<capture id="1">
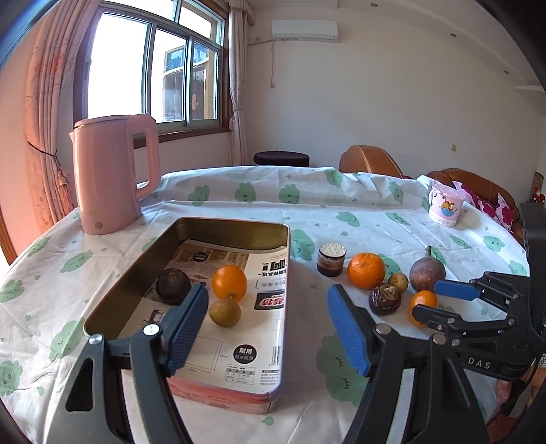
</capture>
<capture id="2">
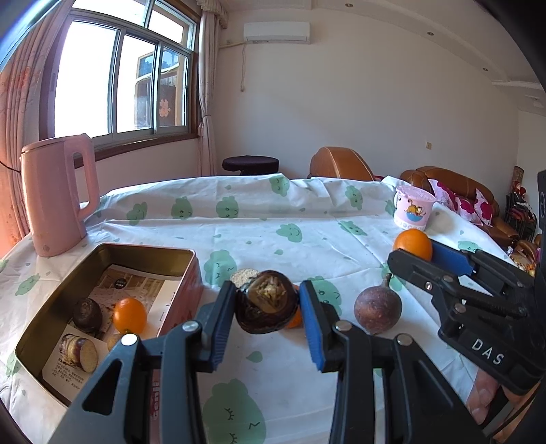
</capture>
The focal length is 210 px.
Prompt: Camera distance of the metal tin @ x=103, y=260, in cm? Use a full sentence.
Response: Looking through the camera, the metal tin @ x=103, y=260 is about 21.7 centimeters away.

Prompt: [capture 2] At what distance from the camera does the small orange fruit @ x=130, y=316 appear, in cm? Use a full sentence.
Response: The range from the camera to the small orange fruit @ x=130, y=316 is 14.7 centimeters.

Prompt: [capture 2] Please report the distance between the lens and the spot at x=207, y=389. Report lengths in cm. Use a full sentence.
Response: The spot at x=207, y=389 is at a depth of 12.4 centimeters.

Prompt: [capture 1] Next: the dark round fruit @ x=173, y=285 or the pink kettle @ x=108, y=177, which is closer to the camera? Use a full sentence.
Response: Comparing how far the dark round fruit @ x=173, y=285 and the pink kettle @ x=108, y=177 are from the camera, the nearer is the dark round fruit.

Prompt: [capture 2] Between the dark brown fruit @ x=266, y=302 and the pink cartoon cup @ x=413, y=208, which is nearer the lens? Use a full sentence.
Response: Of the pink cartoon cup @ x=413, y=208 and the dark brown fruit @ x=266, y=302, the lower depth value goes to the dark brown fruit.

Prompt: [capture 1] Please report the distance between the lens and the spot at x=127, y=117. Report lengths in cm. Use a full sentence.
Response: Along the camera's viewing axis, the spot at x=127, y=117 is 26.8 centimeters out.

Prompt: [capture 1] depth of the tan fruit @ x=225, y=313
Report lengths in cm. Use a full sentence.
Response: The tan fruit @ x=225, y=313 lies at roughly 16.5 centimeters from the camera.

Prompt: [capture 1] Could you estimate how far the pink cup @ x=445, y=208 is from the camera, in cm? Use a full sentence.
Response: From where the picture was taken, the pink cup @ x=445, y=208 is about 36.7 centimeters away.

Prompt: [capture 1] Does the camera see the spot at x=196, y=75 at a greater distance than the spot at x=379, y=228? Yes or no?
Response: yes

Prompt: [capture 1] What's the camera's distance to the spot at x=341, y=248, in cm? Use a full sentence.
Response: The camera depth at the spot at x=341, y=248 is 24.2 centimeters.

